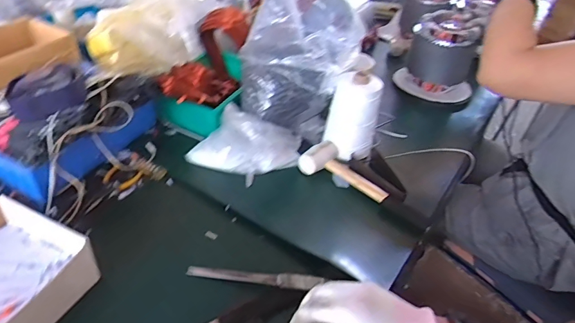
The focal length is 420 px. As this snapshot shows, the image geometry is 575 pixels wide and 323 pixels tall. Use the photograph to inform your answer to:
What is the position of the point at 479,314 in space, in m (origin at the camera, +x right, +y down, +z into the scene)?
(0.465, 0.370, 1.017)

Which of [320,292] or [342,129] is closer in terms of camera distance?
[320,292]

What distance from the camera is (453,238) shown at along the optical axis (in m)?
1.10

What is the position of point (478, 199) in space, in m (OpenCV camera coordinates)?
(0.479, 0.094, 1.053)

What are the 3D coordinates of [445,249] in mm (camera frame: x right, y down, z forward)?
(430, 241, 1143)

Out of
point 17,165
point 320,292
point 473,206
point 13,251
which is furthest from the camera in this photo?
point 473,206

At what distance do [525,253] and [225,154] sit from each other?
735 millimetres

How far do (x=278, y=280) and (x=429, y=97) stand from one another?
2.348ft

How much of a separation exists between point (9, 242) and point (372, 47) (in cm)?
114.9

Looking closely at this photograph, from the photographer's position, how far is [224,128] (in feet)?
2.69

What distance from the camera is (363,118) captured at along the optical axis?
2.652ft

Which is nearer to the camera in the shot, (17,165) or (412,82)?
(17,165)

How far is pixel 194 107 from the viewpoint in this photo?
0.84m

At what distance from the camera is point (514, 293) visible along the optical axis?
1.01 meters

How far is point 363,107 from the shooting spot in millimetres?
797

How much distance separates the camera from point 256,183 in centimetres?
81.8

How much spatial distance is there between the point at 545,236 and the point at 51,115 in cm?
102.1

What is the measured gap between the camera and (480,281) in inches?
41.70

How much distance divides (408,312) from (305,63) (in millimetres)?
496

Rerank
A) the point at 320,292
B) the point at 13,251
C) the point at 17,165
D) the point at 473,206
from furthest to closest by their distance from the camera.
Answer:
1. the point at 473,206
2. the point at 17,165
3. the point at 13,251
4. the point at 320,292

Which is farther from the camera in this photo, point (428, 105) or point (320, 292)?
point (428, 105)

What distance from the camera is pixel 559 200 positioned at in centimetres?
92.3

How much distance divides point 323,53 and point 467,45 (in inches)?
17.76
